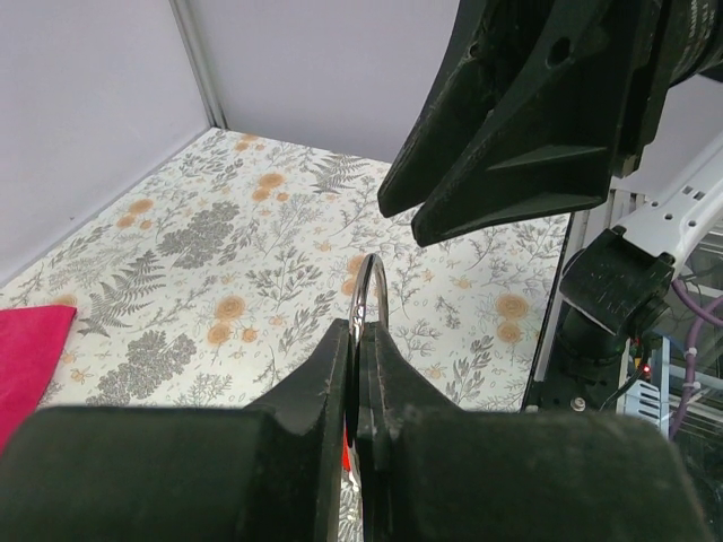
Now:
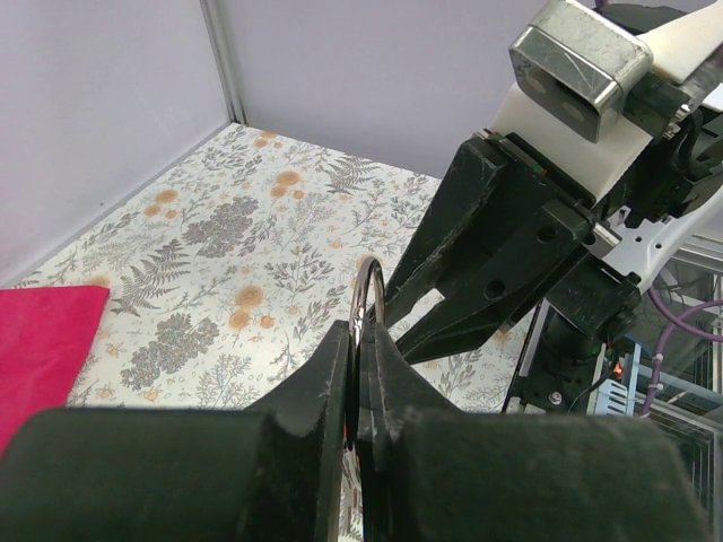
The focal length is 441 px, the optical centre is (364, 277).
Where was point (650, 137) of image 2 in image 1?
moved
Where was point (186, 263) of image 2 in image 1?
[162, 276]
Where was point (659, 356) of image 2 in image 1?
[691, 350]
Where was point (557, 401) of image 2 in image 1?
[580, 408]
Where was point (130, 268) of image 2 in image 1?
[100, 284]
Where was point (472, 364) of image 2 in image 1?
[481, 370]
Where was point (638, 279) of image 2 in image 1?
[672, 259]
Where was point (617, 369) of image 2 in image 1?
[645, 368]
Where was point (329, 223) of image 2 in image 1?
[315, 224]
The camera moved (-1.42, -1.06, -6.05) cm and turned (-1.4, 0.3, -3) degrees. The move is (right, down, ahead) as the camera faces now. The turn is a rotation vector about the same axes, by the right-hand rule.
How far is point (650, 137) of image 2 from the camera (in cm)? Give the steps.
In image 1: it moved, so can't triangulate
Depth ≈ 15.8 cm
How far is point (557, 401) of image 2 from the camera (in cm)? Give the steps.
In image 1: (580, 408)
Lens distortion: small
Corrected for the turn = (580, 408) rotated by (1.4, -0.3, 3) degrees = (569, 407)
Parallax in x = 569 - 557 = 12 px
Pixels from centre = 569 - 364 = 205 px
Depth = (focal length · move right - pixels from centre · move ahead) / parallax = (441 · (-1.42) - 205 · (-6.05)) / 12 = (-626.22 - (-1240.25)) / 12 = 614.03 / 12 = 51.2 cm
